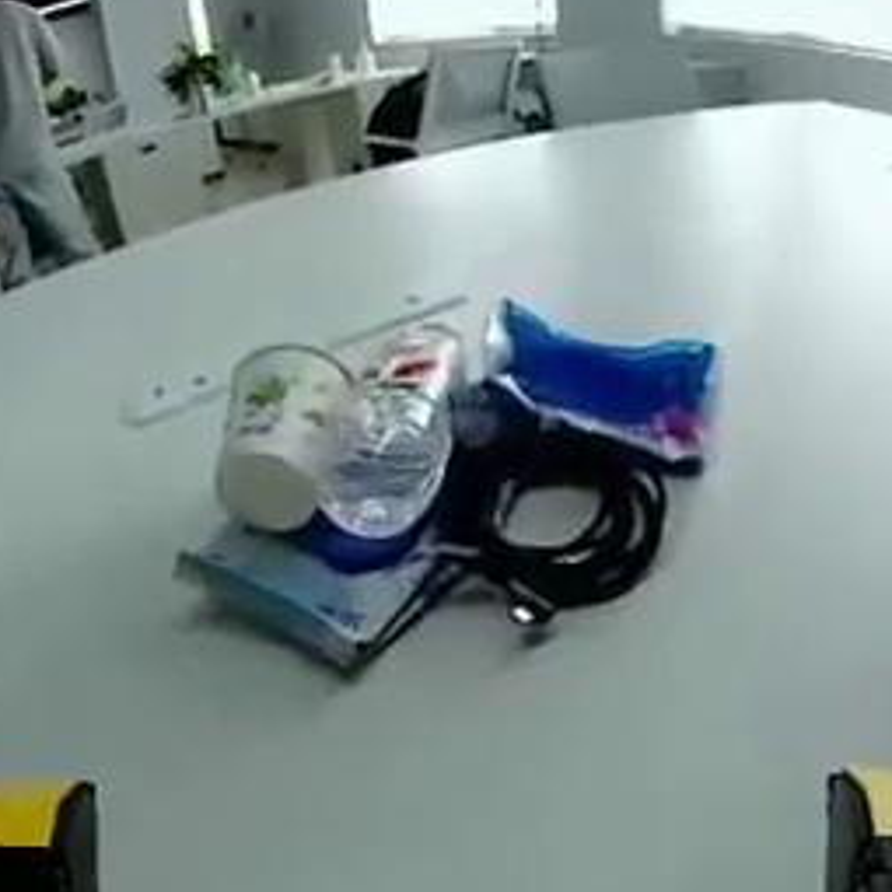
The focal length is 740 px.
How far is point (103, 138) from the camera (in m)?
2.830
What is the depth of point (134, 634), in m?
0.333
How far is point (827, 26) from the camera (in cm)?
190.3
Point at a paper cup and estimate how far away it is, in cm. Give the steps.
Pixel: (285, 393)
Edge pixels: (262, 530), (298, 348)
Apparent span = √((298 − 262)² + (530 − 348)²) = 186 px
True span ≈ 9.7 cm
Depth = focal length × true span ÷ apparent span = 740 × 9.7 ÷ 186 = 38.6 cm
